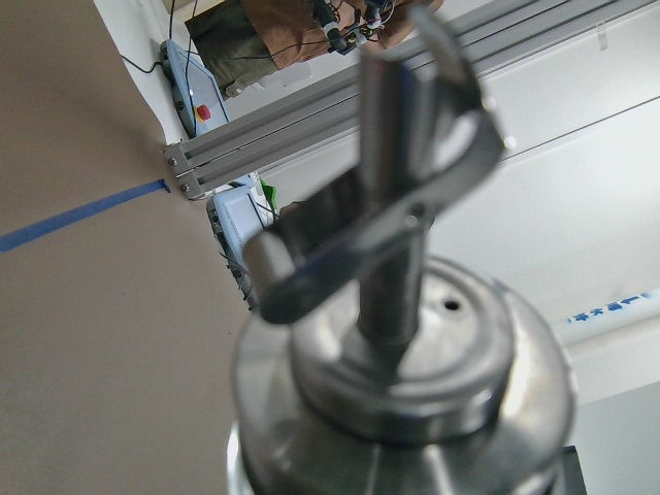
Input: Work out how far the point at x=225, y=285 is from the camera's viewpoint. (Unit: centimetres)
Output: 59.2
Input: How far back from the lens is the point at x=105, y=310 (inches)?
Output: 14.6
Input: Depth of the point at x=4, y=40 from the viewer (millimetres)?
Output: 375
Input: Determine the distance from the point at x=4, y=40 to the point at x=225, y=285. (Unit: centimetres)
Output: 32.8
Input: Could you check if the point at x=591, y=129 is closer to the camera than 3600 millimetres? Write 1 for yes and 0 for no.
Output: 1
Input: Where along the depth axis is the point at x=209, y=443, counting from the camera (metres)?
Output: 0.436
